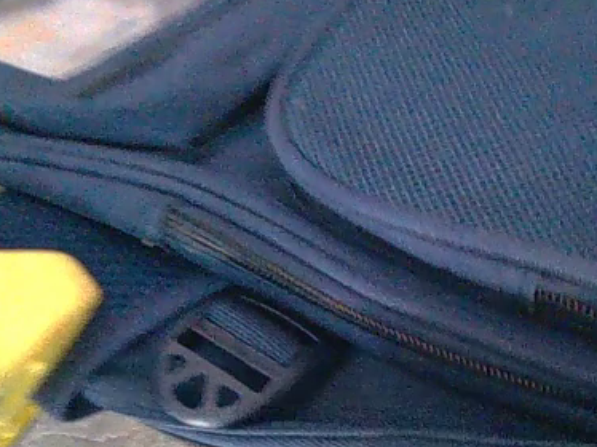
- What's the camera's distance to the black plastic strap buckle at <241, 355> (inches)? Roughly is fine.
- ~6in
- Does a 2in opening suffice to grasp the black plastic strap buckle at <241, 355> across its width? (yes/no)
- yes
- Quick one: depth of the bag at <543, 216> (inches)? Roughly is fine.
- ~5in
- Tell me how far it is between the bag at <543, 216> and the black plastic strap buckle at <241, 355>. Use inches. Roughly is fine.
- ~3in
